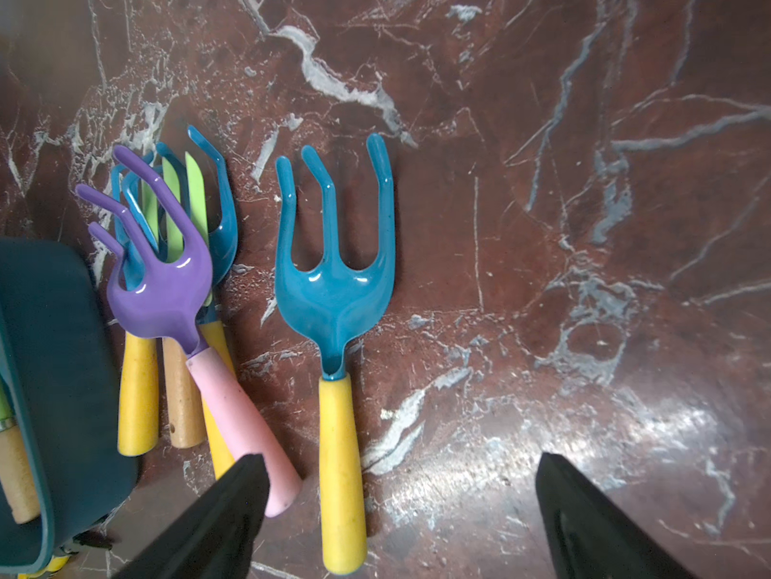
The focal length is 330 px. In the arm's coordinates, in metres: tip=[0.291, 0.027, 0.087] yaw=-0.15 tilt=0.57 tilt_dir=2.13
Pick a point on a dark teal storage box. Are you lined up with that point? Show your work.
Dark teal storage box: pixel (56, 363)
Where the gripper would land: (461, 384)
Gap right in the picture ≈ -0.296 m
Gap up in the picture ≈ -0.012 m (as if seen from straight overhead; perspective puts the point's pixel above the landing spot)
Picture right, in the arm's axes = (cos(yaw), sin(yaw)) = (cos(-0.15), sin(-0.15)) = (0.989, -0.149)
Picture up, in the arm's axes = (-sin(yaw), cos(yaw)) = (0.149, 0.989)
Move = gap right * picture right + gap up * picture up = -0.296 * (0.989, -0.149) + (-0.012) * (0.149, 0.989) = (-0.295, 0.032) m
Target = tip + move = (0.291, 0.027) + (-0.295, 0.032) = (-0.004, 0.059) m
Length of the move = sqrt((-0.295)^2 + 0.032^2) = 0.297 m
Lined up (within 0.02 m)? 0.297 >= 0.02, so no
